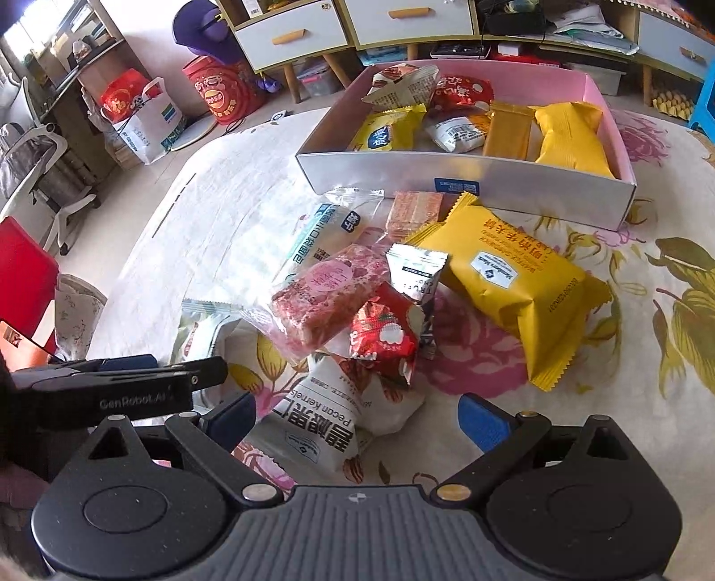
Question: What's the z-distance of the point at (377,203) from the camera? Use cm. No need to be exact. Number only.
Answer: 24

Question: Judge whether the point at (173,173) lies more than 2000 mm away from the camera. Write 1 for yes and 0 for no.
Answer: 0

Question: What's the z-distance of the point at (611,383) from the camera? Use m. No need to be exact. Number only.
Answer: 0.14

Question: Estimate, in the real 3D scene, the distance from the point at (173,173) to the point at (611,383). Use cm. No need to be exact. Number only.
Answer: 153

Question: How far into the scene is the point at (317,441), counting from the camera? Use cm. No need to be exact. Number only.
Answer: 14

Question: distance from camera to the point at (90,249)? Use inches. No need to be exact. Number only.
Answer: 46

